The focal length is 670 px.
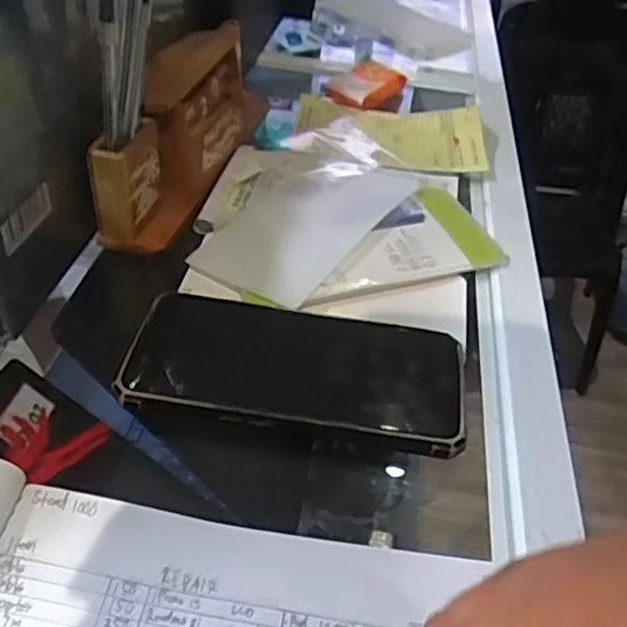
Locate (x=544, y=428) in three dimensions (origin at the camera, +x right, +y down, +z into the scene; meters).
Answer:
(0.112, 0.056, 0.326)

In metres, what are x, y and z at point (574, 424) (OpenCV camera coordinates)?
(0.650, 0.277, 1.674)

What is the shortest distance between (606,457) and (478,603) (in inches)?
60.25

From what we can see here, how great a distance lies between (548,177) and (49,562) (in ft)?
6.785

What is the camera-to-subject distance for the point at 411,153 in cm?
55.1

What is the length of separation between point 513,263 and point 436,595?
0.810 ft

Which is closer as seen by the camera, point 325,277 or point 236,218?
point 325,277

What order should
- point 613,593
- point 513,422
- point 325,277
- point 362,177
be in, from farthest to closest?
point 362,177, point 325,277, point 513,422, point 613,593

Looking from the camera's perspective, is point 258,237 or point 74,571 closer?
point 74,571

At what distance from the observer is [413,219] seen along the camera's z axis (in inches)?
17.77

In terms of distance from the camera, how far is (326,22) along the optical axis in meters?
0.839

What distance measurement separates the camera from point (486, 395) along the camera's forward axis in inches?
13.86

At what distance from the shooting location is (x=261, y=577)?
0.251 metres

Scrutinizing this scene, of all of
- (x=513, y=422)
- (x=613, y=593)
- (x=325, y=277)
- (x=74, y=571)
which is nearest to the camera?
(x=613, y=593)

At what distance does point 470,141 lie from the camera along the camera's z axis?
0.539 m

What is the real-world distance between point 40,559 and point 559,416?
0.240m

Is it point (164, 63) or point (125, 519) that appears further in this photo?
point (164, 63)

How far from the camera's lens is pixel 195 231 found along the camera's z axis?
44.4cm

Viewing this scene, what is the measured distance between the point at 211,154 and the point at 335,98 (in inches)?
7.28

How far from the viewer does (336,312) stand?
36.9cm

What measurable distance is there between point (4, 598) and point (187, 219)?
0.271m

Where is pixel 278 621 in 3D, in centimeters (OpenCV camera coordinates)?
(-1.2, 11.0, 24.1)

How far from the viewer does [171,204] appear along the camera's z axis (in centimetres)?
44.6
